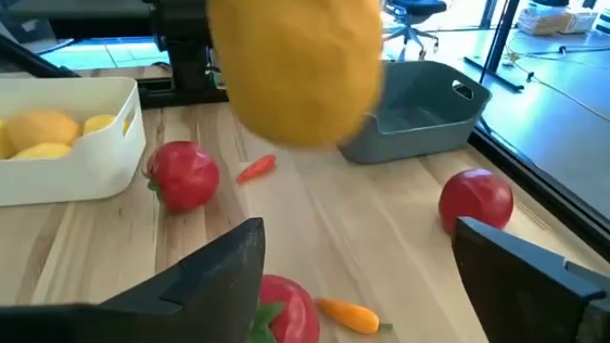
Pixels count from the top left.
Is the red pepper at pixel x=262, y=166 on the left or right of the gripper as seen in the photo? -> left
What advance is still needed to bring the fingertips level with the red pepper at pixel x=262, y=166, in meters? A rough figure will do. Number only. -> 0.29
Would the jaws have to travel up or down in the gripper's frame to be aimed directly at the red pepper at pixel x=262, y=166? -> down
